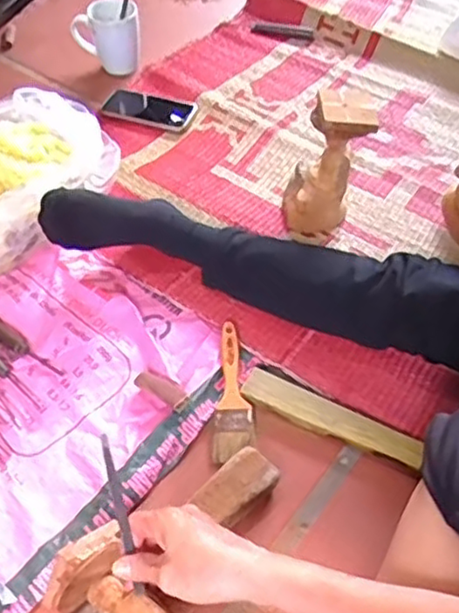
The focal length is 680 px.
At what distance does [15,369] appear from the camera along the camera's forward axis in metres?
0.809

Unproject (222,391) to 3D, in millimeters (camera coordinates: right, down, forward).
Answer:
(-9, 99, 783)

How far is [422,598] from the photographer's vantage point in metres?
0.461

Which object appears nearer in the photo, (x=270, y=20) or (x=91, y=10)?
(x=91, y=10)

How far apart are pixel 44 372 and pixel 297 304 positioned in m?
0.314

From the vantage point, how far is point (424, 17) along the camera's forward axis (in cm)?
134.8

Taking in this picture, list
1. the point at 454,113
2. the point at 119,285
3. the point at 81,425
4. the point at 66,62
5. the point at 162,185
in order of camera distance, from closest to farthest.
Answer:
the point at 81,425
the point at 119,285
the point at 162,185
the point at 454,113
the point at 66,62

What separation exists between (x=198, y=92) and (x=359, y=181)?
33.2 centimetres

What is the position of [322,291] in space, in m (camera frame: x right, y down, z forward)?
(0.110, -0.018, 0.805)

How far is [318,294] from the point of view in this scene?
0.809 meters

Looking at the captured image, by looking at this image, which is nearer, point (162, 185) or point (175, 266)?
point (175, 266)

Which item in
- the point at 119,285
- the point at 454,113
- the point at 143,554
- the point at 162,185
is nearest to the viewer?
the point at 143,554

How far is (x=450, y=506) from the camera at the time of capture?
1.644 feet

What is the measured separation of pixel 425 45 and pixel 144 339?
81.5 cm

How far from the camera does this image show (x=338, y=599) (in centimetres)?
47.0

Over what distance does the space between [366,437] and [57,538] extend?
34.1cm

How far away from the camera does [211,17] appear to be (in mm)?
1321

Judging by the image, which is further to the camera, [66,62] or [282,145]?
[66,62]

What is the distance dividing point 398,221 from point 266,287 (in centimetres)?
25.4

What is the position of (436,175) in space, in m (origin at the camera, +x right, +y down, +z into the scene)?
(0.316, -0.200, 1.044)

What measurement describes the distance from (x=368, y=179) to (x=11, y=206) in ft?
1.690

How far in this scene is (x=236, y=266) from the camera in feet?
2.783

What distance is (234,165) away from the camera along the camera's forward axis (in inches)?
41.92
